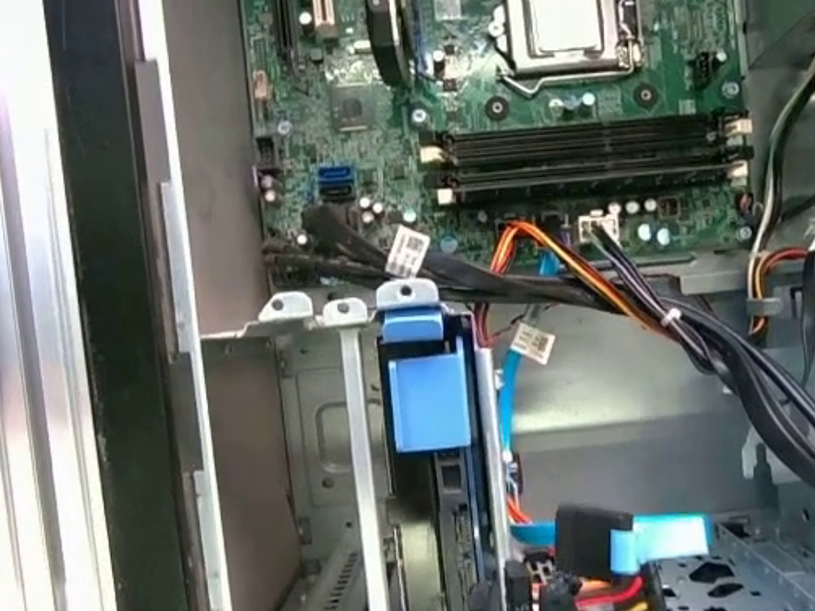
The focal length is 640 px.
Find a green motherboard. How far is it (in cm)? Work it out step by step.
Location: (616, 124)
Edges: (252, 104), (742, 104)
Size in pixels = 742 - 252 = 490 px
Physical size ~ 24.5 cm
Depth = focal length * physical size / size in pixels = 640 * 24.5 / 490 = 32.0 cm
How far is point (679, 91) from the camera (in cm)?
32.2
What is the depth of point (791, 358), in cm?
27.4
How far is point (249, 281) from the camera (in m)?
0.287
